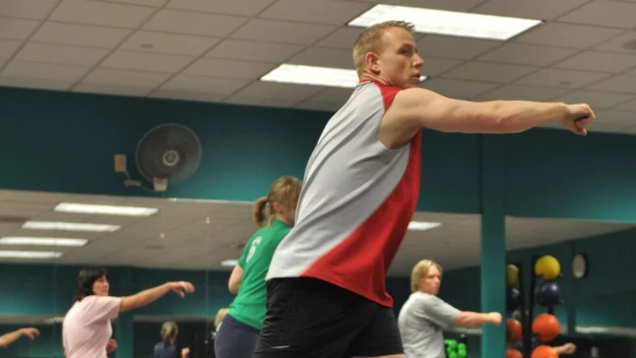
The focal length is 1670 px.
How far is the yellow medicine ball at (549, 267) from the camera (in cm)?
1542.5
